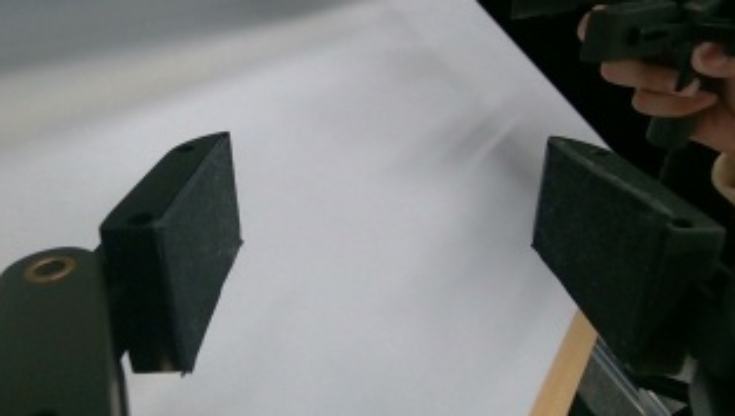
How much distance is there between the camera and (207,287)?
9.3 cm

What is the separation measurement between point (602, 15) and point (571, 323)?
0.611ft

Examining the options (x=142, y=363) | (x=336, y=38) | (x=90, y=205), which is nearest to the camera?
(x=142, y=363)

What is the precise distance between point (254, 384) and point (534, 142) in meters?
0.32

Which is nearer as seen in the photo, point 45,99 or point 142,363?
point 142,363

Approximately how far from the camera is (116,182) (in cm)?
20.1

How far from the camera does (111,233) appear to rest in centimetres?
7.3

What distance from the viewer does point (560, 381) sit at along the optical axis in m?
0.29

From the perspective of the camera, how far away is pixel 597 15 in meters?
0.23

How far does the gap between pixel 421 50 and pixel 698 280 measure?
34.7 centimetres

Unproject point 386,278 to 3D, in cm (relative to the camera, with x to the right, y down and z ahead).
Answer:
(0.9, 3.5, 25.7)

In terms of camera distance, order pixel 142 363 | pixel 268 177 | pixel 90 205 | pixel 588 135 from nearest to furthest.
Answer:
pixel 142 363
pixel 90 205
pixel 268 177
pixel 588 135

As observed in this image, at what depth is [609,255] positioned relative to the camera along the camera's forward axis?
89mm

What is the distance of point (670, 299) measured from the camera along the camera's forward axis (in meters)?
0.08

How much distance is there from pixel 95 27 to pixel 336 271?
0.534 feet

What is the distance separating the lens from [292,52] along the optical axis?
0.31 meters

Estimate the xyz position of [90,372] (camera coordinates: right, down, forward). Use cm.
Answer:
(-2.9, 1.7, 5.4)

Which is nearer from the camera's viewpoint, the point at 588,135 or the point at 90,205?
the point at 90,205

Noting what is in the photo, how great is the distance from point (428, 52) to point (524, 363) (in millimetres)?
243

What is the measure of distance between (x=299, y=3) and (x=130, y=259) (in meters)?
0.30

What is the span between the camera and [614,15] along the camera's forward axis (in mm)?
222

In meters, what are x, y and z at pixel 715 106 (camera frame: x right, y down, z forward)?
(0.219, -0.064, 0.322)

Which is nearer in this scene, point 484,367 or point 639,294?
point 639,294
